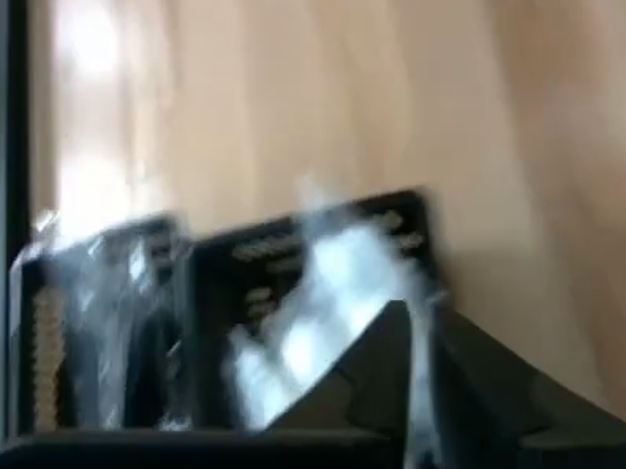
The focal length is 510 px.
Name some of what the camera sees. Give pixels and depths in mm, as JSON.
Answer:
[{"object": "white crinkly packet", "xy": [318, 296], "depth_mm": 183}]

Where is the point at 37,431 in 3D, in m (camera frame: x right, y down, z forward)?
(-0.136, 0.098, 0.266)

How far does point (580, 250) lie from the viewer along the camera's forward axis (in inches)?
7.57

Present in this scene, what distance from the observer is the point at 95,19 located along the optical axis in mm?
370

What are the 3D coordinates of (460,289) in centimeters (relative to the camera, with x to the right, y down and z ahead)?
(6.4, 2.4, 21.4)

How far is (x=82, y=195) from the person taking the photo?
346mm

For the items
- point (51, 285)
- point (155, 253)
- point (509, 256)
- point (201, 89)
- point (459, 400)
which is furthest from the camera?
point (201, 89)

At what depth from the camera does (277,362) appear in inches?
7.24

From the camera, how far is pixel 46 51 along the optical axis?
0.39 metres

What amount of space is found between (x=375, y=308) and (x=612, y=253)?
0.10m

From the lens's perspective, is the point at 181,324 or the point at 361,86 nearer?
the point at 181,324

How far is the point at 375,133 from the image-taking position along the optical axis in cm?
24.7

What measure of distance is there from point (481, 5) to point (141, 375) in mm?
220

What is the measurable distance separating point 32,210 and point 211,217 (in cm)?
15.7

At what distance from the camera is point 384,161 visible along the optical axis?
0.24m

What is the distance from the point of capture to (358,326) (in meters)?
0.17

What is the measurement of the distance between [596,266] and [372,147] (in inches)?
4.48

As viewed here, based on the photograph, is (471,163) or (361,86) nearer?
(471,163)
